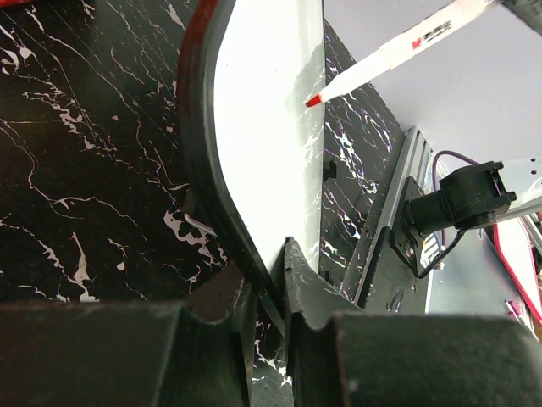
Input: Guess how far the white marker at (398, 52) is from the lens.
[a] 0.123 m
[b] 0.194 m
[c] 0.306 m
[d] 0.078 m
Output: a
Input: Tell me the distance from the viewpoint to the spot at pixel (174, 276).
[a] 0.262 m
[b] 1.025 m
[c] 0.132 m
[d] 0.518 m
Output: a
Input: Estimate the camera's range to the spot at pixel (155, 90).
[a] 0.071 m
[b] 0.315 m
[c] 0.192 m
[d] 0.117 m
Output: b
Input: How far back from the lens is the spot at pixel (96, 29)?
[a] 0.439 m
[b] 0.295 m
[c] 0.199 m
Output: b
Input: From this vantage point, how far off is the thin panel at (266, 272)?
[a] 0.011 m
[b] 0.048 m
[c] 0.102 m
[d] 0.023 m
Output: c
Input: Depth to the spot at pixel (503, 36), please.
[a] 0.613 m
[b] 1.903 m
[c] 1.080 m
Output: a
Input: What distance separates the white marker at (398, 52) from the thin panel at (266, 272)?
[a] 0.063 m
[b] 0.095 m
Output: b
